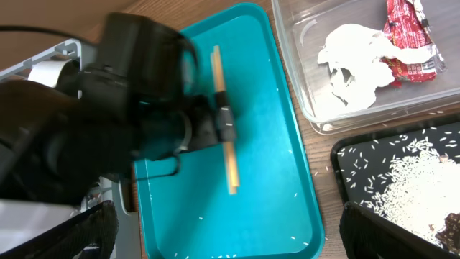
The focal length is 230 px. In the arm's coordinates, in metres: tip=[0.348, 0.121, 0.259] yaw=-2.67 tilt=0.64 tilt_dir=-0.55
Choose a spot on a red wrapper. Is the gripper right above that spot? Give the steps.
Red wrapper: pixel (406, 29)
Going straight down, the gripper lands at: (293, 170)
Error right in the image ≈ 0.139 m
Error up in the image ≈ 0.174 m
Image right, in the arm's axes = (cos(yaw), sin(yaw)) = (cos(-2.67), sin(-2.67)) = (-0.891, -0.454)
Image up, in the arm's axes = (-sin(yaw), cos(yaw)) = (0.454, -0.891)
Move = error right × image right + error up × image up = 0.139 × (-0.891, -0.454) + 0.174 × (0.454, -0.891) = (-0.045, -0.218) m
Target = tip + move = (0.348, 0.121) + (-0.045, -0.218) = (0.303, -0.097) m
Length of the move = √((-0.045)² + (-0.218)²) = 0.223 m
Lined up (within 0.02 m)? 0.223 ≥ 0.02, so no
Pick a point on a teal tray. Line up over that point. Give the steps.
Teal tray: pixel (203, 223)
Going straight down, the gripper lands at: (293, 170)
Error right in the image ≈ -0.147 m
Error up in the image ≈ -0.091 m
Image right, in the arm's axes = (cos(yaw), sin(yaw)) = (cos(-2.67), sin(-2.67)) = (-0.891, -0.454)
Image up, in the arm's axes = (-sin(yaw), cos(yaw)) = (0.454, -0.891)
Move = error right × image right + error up × image up = -0.147 × (-0.891, -0.454) + (-0.091) × (0.454, -0.891) = (0.090, 0.148) m
Target = tip + move = (0.348, 0.121) + (0.090, 0.148) = (0.438, 0.269) m
Length of the move = √(0.090² + 0.148²) = 0.173 m
Already lined up (within 0.02 m)? 0.173 ≥ 0.02, so no
